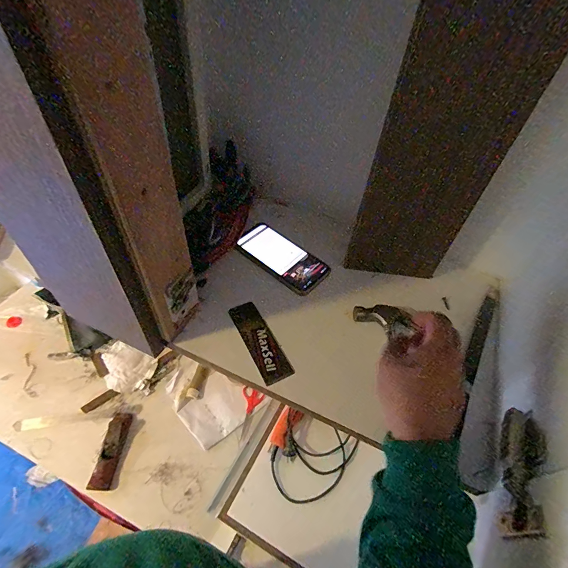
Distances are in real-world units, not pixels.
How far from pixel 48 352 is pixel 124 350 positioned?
0.243 metres

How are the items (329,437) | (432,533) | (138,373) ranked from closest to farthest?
(432,533), (329,437), (138,373)

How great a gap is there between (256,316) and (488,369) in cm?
34.0

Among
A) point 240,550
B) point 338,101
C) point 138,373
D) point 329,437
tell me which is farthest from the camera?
point 138,373

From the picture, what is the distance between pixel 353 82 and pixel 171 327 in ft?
1.399

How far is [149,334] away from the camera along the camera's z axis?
44.4 cm

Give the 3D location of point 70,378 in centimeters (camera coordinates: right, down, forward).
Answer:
(-65.4, 29.0, 105.1)

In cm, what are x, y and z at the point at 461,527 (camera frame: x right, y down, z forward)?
(15.3, 21.0, 29.6)

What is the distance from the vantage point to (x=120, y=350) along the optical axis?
42.48 inches

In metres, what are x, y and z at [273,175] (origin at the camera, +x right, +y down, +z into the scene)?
(-0.017, -0.183, 0.579)

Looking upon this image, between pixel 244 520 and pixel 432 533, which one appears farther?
pixel 244 520

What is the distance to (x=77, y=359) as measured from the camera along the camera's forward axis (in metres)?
1.079

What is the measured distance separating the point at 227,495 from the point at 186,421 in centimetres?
23.6

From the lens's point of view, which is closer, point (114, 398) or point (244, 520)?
point (244, 520)

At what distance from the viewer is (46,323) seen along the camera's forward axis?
1.130 metres

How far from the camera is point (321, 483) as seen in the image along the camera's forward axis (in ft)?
2.810

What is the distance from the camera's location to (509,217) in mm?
547

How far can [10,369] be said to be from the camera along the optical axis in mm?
1058

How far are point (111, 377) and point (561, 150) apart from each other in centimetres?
116.9

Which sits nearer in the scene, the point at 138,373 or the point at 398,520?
the point at 398,520

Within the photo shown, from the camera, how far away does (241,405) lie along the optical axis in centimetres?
103.2

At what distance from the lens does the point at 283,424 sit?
94.8 centimetres

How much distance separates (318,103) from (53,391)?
3.551 feet
